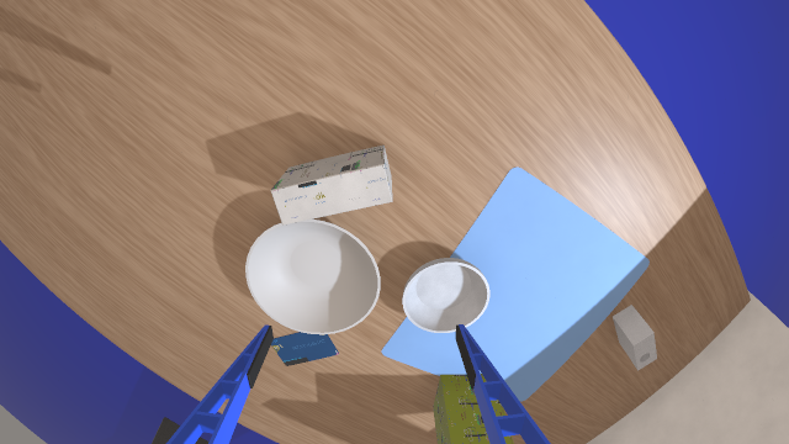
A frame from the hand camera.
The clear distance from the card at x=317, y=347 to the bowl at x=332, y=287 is 4.0 centimetres.
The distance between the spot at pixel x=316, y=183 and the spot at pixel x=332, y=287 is 17.0 centimetres.
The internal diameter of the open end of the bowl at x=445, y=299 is 9.5 centimetres.
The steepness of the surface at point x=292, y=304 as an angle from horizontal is 47 degrees.
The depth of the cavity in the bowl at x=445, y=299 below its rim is 2.6 centimetres.
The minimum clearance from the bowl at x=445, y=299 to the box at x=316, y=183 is 9.9 centimetres.
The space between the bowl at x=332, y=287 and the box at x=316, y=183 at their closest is 0.8 centimetres.
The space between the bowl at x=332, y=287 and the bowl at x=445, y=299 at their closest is 3.0 centimetres.
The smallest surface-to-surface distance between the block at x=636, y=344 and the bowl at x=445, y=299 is 22.3 centimetres.
